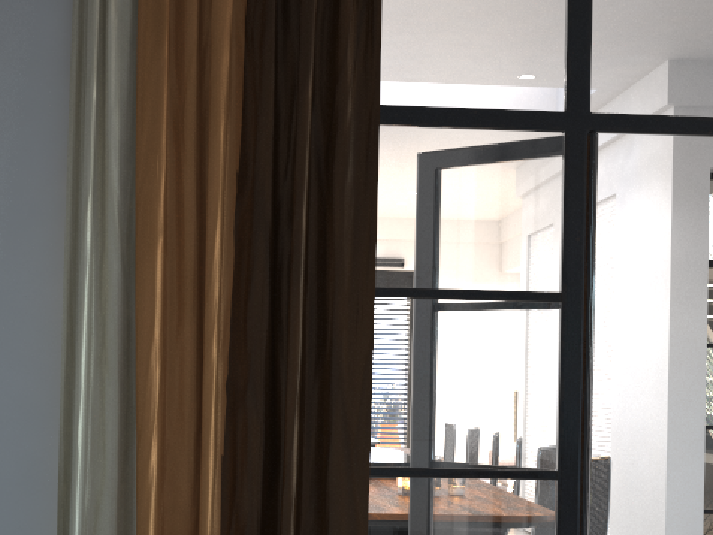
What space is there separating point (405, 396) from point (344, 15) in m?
1.08

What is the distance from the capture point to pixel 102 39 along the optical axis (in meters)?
3.53

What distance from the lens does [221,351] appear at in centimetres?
346

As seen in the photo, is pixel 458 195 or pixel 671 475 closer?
pixel 458 195

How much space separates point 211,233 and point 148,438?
55 cm

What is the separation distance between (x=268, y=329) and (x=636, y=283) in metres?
5.81

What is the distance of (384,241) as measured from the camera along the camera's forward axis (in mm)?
3816

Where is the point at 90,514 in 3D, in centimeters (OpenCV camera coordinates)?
(-69, 64, 339)

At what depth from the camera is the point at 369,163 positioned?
11.3 feet

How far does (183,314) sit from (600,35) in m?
1.48

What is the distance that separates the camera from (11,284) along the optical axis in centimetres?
349

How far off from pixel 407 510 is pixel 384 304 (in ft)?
1.95

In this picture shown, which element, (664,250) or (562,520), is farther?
(664,250)

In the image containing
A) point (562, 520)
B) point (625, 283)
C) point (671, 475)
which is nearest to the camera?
point (562, 520)

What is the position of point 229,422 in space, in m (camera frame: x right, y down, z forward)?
(-0.33, 0.41, 3.44)

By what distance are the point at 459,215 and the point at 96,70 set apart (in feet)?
3.62

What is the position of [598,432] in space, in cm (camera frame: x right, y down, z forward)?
(177, 121, 971)

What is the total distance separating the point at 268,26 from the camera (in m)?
3.51

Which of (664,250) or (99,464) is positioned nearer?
(99,464)

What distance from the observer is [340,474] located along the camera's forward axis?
3358mm

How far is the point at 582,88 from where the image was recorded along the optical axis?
389cm

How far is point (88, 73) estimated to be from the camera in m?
3.47

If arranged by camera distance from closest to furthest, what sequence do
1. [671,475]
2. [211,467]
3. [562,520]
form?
[211,467] → [562,520] → [671,475]
